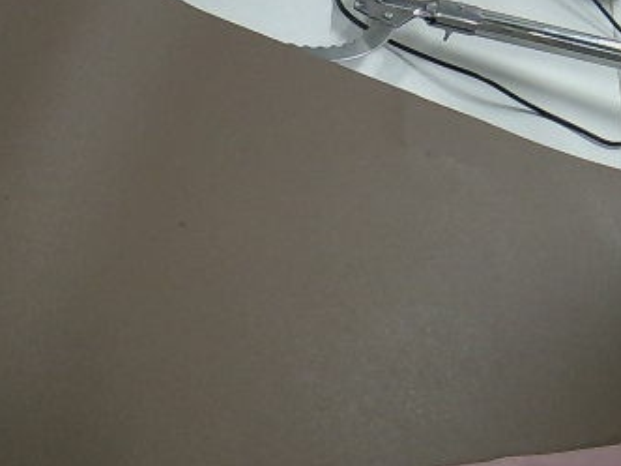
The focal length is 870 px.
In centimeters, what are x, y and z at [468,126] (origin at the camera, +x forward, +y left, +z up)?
(40.6, -7.2, 4.9)

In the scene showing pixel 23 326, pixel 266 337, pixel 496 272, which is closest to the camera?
pixel 23 326

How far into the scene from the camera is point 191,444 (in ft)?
0.88

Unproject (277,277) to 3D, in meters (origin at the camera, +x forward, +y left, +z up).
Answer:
(0.317, 0.012, -0.016)

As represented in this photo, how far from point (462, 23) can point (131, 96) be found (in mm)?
320

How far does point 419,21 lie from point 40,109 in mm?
362

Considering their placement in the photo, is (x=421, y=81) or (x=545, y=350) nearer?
(x=545, y=350)

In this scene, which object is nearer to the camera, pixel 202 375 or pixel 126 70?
pixel 202 375

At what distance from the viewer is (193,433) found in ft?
0.89

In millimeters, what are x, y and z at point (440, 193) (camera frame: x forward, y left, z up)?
(374, -55, 17)

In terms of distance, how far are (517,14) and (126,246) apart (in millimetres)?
466

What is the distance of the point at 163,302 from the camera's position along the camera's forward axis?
0.29m

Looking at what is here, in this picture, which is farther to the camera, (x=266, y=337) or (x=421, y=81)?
(x=421, y=81)

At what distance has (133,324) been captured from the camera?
0.28 metres

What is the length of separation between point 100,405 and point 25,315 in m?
0.04

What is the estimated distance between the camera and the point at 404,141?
384 millimetres

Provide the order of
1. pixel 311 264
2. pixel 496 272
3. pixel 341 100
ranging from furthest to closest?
pixel 341 100, pixel 496 272, pixel 311 264

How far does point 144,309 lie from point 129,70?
110 mm

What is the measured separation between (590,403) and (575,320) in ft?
0.12

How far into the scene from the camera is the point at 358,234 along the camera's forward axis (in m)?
0.34

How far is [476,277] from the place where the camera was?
0.35 m

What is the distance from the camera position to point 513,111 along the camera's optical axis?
23.88 inches

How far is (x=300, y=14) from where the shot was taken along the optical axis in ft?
1.90
